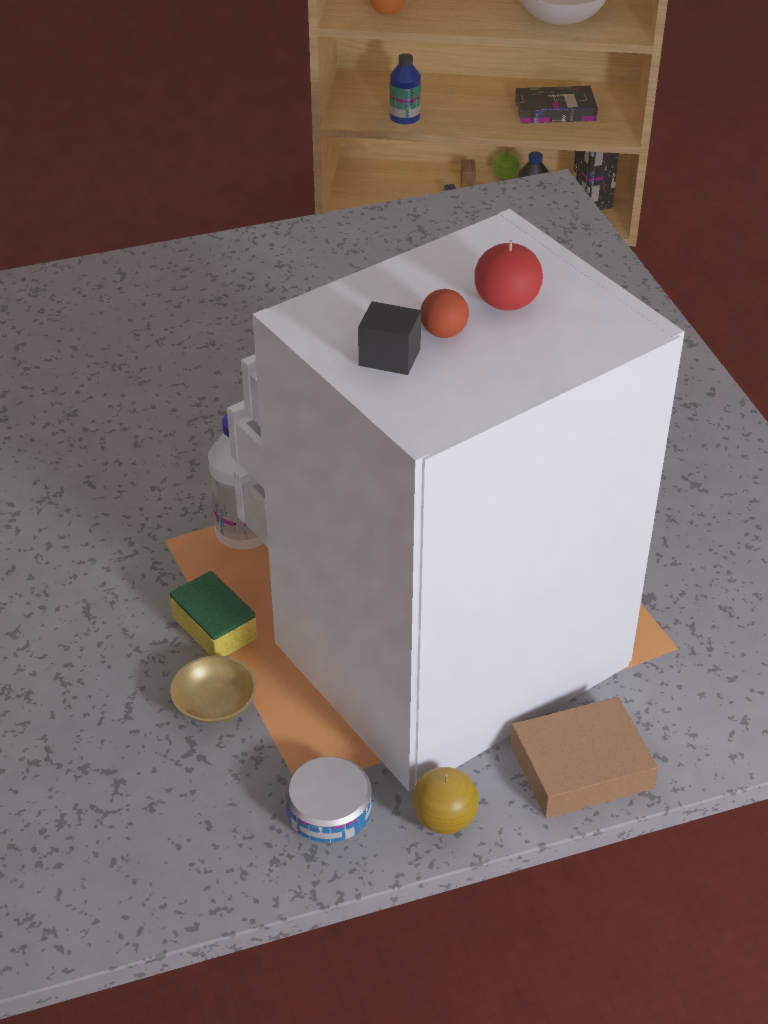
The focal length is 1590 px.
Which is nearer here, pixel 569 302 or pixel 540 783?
pixel 569 302

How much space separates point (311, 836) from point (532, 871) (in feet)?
2.609

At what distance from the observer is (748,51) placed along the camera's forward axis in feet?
13.331

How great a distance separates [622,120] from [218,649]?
79.06 inches

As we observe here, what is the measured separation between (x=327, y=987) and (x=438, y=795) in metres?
0.717

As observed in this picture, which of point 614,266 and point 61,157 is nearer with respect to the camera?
point 614,266

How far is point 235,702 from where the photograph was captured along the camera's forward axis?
1.677m

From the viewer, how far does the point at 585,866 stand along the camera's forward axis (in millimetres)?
2269

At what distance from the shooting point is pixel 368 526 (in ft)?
4.659

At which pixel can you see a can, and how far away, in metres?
(328, 799), 1.548 metres

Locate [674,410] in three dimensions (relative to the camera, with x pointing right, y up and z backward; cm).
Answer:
(37.3, 13.0, -203.7)

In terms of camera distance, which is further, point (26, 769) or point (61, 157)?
point (61, 157)

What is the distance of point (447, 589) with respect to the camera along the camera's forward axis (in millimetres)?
1423

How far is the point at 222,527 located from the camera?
6.028 feet

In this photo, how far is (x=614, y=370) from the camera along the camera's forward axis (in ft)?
4.542

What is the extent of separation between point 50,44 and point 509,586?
3.059 m

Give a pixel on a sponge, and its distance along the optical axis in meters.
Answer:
(213, 615), 1.719 meters

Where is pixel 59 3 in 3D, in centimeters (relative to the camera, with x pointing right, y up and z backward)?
(-87.0, 136.4, -425.8)

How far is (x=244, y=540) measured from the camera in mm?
1841
